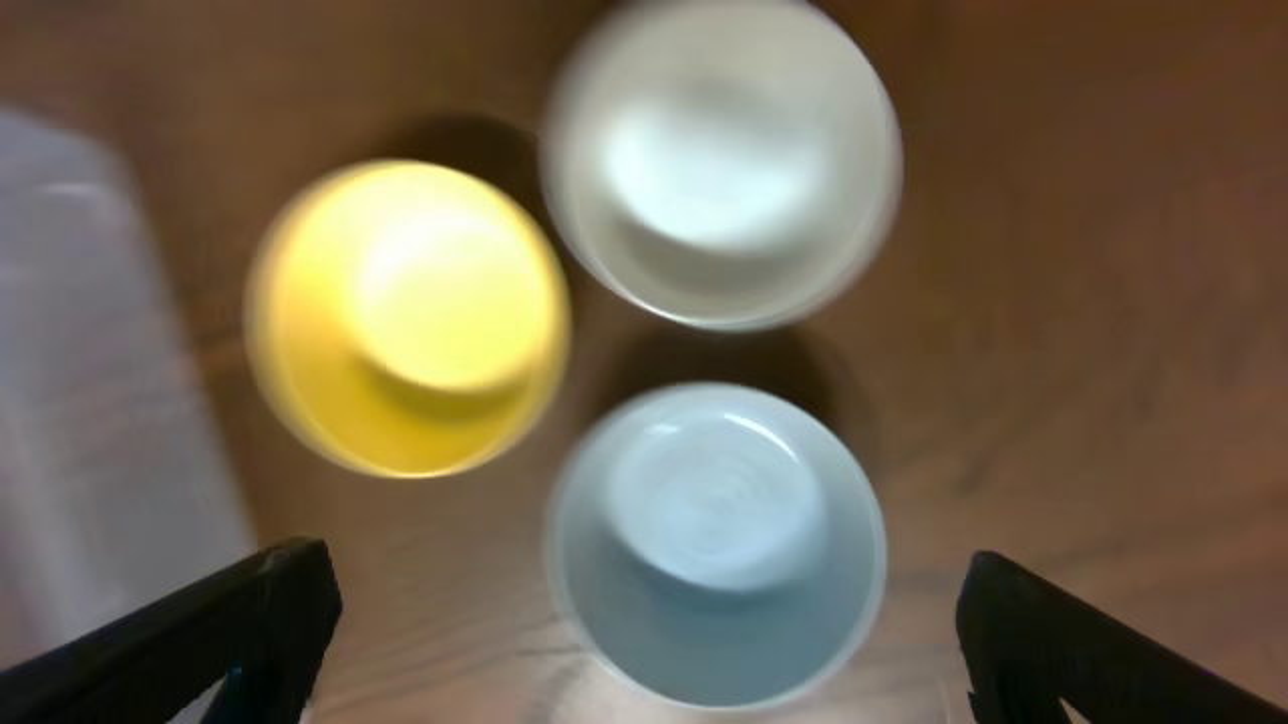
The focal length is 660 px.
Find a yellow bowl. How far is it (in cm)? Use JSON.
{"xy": [409, 292], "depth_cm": 29.1}
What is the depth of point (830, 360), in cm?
27.3
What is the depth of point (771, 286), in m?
0.27
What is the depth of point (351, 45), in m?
0.29
